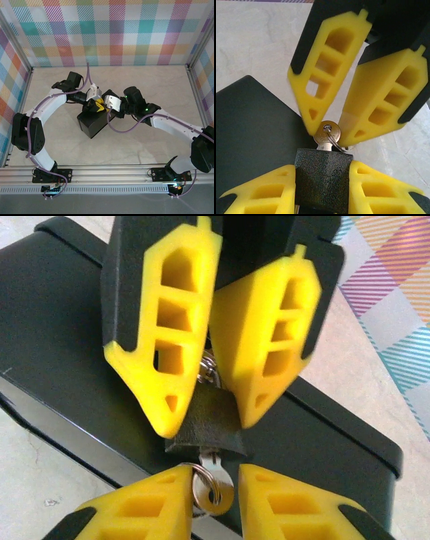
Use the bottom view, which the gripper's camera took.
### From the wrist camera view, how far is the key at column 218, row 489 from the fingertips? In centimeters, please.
Approximately 0.5 centimeters.

